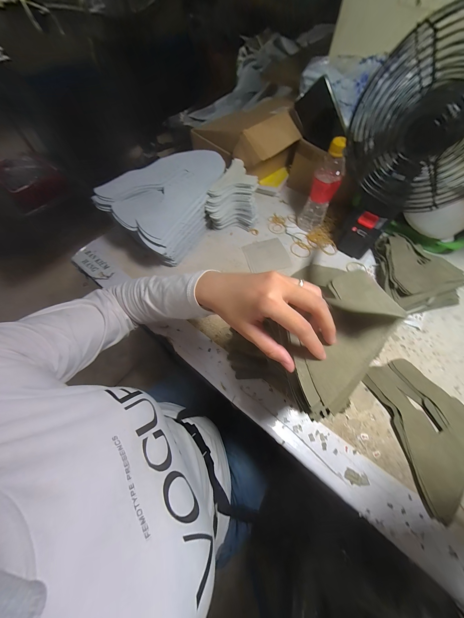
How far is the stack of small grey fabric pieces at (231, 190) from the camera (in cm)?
50.3
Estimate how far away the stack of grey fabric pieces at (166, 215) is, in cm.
49.7
